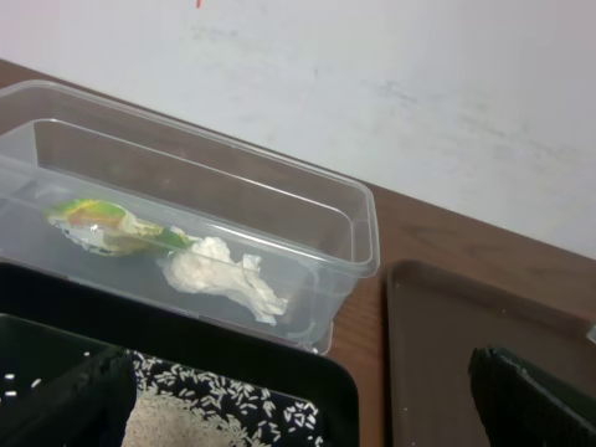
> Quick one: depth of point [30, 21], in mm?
556 mm from the camera.
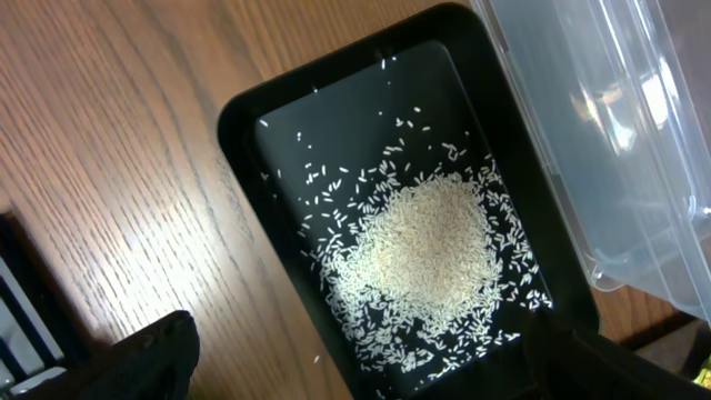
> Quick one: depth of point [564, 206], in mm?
287 mm from the camera.
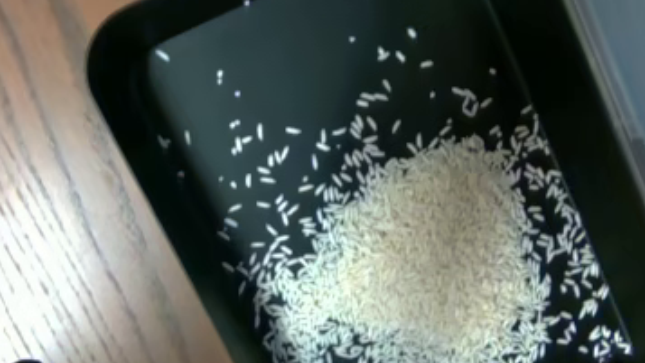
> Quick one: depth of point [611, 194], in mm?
271 mm from the camera.
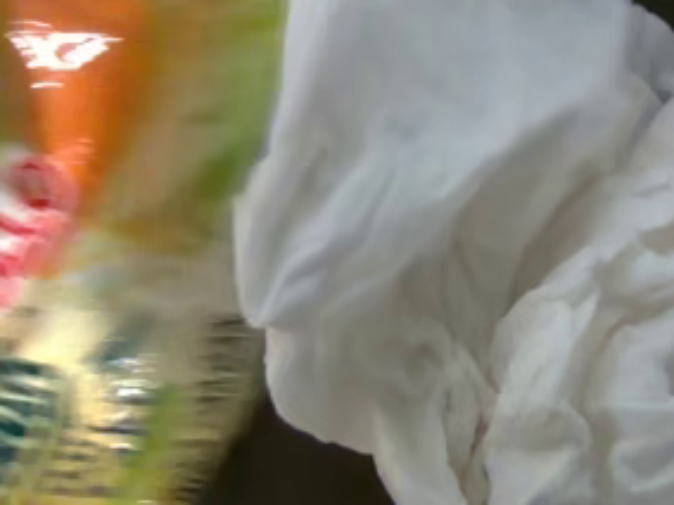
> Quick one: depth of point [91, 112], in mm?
96 mm from the camera.
